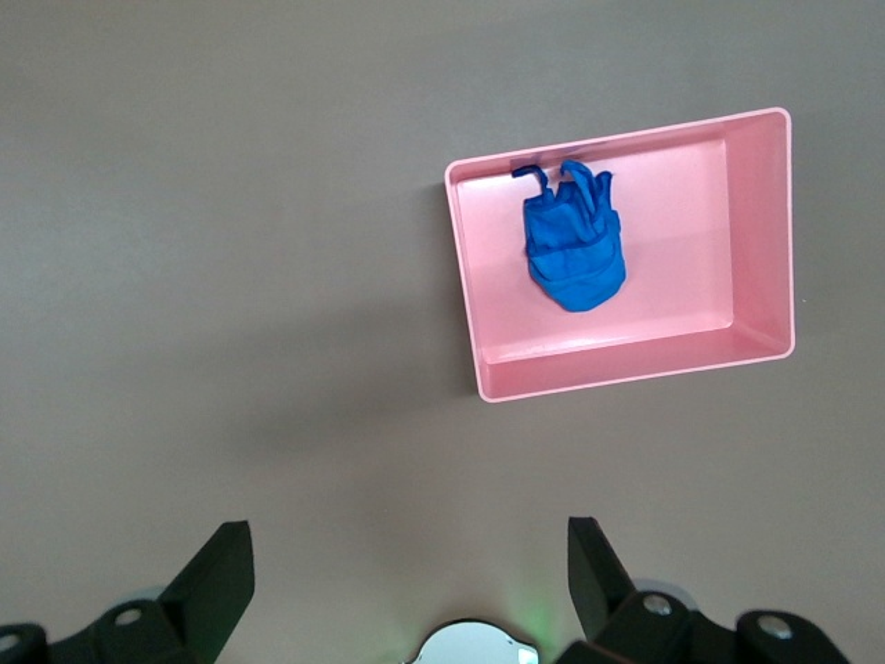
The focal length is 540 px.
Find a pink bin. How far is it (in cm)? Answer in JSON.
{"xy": [701, 201], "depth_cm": 59.3}
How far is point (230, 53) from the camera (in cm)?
56.4
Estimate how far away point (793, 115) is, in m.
0.570
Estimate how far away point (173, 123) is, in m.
0.581
